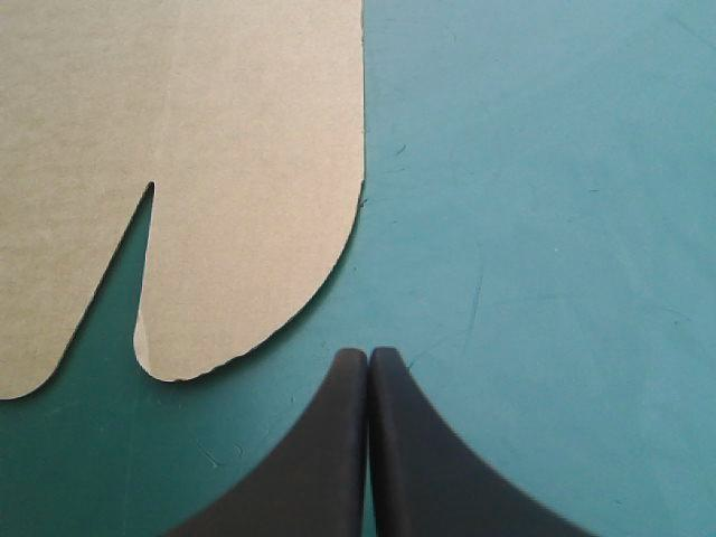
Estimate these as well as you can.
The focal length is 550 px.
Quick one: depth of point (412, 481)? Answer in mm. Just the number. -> 71
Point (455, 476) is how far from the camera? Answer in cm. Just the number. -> 7.2
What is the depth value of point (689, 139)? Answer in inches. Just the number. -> 9.4
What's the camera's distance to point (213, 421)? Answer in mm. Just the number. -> 213
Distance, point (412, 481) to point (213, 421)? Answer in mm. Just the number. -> 160
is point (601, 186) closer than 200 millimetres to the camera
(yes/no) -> no
